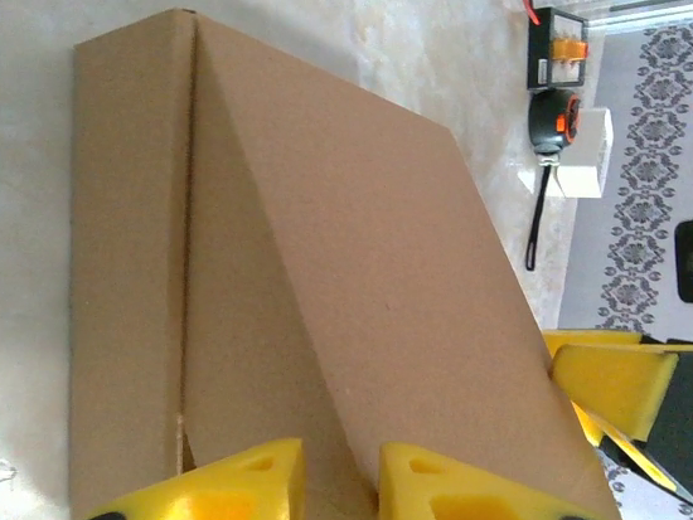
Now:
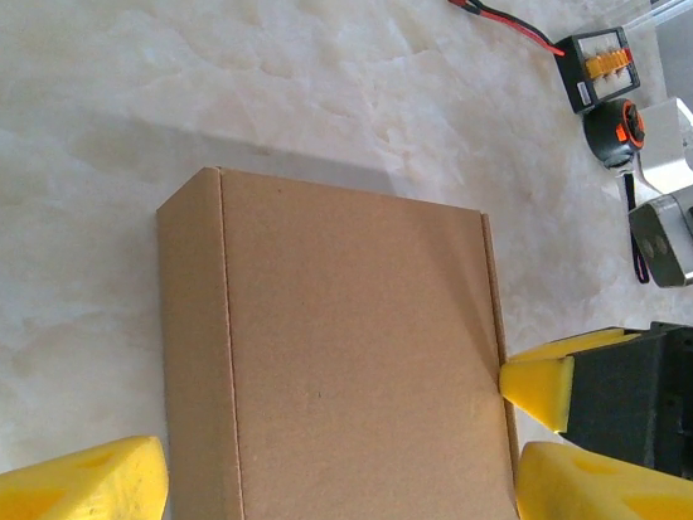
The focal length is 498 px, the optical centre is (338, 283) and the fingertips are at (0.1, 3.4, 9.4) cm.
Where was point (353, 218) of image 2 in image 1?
[350, 108]
